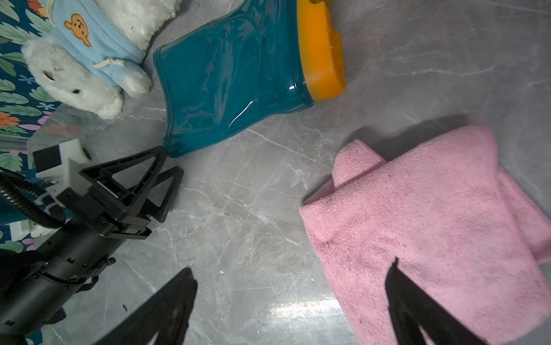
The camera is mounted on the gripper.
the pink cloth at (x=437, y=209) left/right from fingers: Right: 13.4 centimetres.
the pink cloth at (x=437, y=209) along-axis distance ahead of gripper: 7.3 centimetres.
